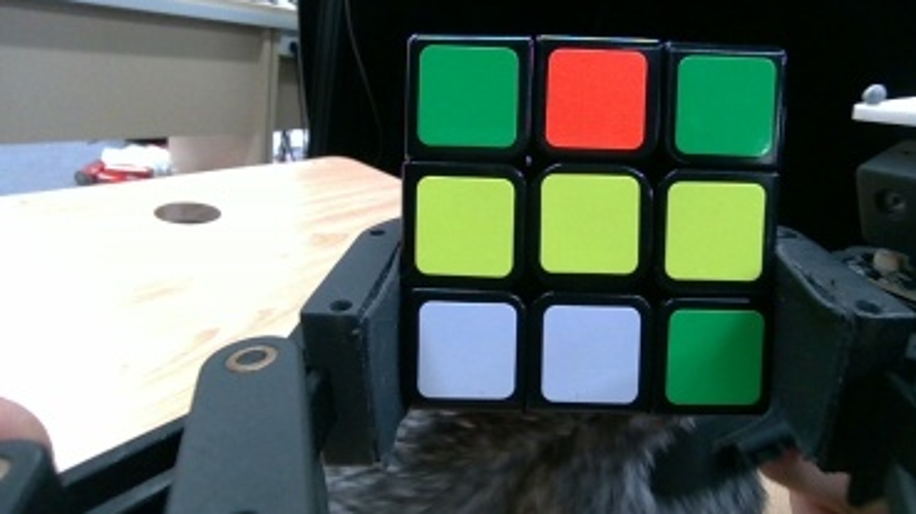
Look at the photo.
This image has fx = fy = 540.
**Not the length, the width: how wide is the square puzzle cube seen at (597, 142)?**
6.0cm

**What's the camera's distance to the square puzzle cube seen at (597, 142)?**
8.6cm

